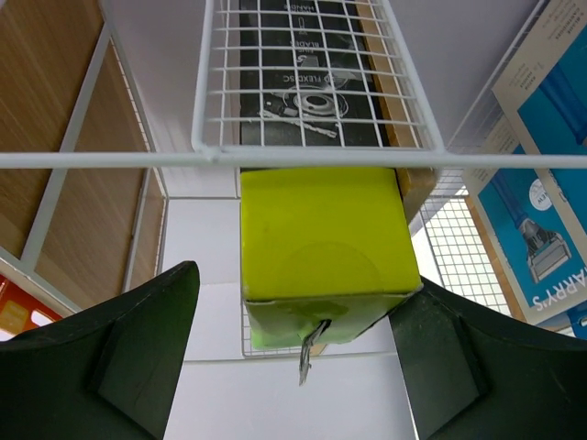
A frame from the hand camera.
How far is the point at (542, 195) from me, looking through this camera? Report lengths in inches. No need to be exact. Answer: 12 in
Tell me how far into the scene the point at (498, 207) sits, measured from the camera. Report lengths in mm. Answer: 368 mm
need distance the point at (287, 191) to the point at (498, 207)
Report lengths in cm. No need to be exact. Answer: 33 cm
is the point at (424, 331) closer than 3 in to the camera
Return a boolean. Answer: false
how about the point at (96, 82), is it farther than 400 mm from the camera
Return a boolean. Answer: false
